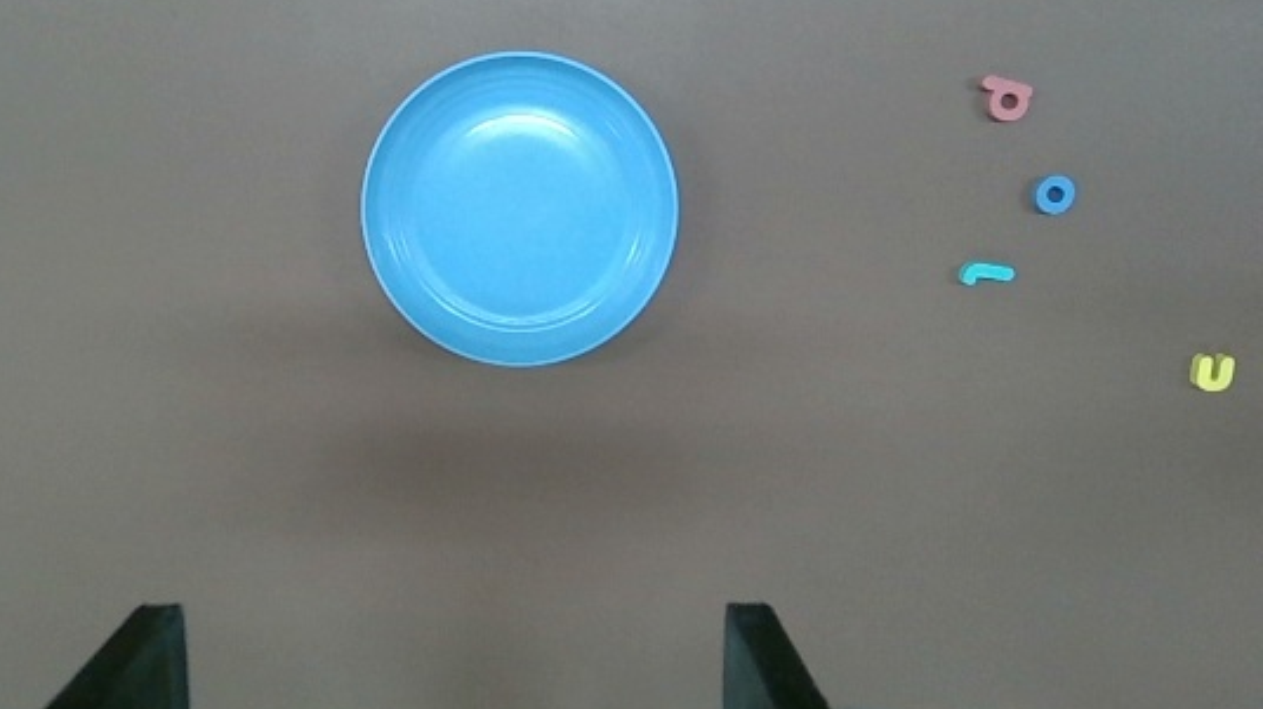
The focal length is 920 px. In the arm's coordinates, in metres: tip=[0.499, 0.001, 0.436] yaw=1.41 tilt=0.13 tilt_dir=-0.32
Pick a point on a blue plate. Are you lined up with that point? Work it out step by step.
Blue plate: at (519, 208)
Where the gripper would land: (513, 227)
Gap right in the image: about 0.003 m
Gap up in the image: about 0.012 m
Image right, in the arm's axes = (cos(yaw), sin(yaw)) = (cos(1.41), sin(1.41)) = (0.160, 0.987)
Image up, in the arm's axes = (-sin(yaw), cos(yaw)) = (-0.987, 0.160)
Move = gap right * image right + gap up * image up = 0.003 * (0.160, 0.987) + 0.012 * (-0.987, 0.160) = (-0.011, 0.005) m
Target = tip + move = (0.499, 0.001) + (-0.011, 0.005) = (0.488, 0.006) m
Distance to move = sqrt((-0.011)^2 + 0.005^2) = 0.012 m
Lined up (within 0.02 m)? 0.012 < 0.02, so yes
